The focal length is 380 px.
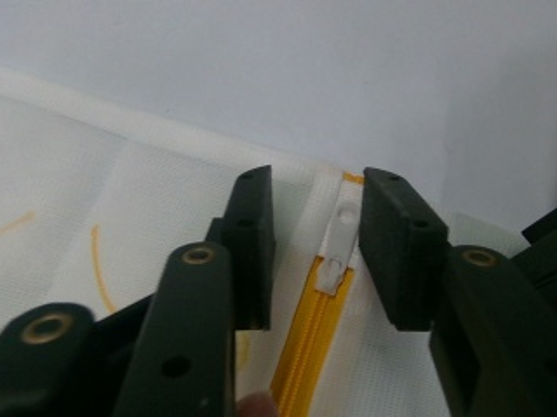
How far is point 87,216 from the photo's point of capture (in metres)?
0.119

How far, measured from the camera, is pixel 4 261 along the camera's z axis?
0.113 metres

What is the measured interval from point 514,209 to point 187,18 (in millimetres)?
141

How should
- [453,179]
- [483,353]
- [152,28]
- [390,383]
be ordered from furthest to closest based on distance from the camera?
[152,28] → [453,179] → [390,383] → [483,353]

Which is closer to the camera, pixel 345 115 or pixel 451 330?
pixel 451 330

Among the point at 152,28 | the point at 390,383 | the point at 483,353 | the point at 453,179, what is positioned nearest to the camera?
the point at 483,353

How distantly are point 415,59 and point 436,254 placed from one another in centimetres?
10.1

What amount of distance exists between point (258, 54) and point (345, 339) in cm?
10.7

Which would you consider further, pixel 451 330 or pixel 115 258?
pixel 115 258

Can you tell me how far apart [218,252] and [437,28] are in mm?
136

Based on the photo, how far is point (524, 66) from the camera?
144mm

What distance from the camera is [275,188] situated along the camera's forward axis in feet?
0.402

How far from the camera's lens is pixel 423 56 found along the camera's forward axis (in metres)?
0.145

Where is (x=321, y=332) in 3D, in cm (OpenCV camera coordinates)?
(1.2, 3.5, 10.5)

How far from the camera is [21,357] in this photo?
5.5 centimetres

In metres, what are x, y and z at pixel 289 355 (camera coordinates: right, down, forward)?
(0.003, 0.040, 0.103)

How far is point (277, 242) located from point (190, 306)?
56mm

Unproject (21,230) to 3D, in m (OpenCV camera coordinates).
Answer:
(-0.078, 0.007, 0.117)

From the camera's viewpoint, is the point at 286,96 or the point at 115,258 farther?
the point at 286,96

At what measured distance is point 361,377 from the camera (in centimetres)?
10.1

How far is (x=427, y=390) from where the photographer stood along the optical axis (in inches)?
3.96

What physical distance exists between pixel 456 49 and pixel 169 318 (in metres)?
0.149

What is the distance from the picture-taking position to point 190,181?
123 millimetres
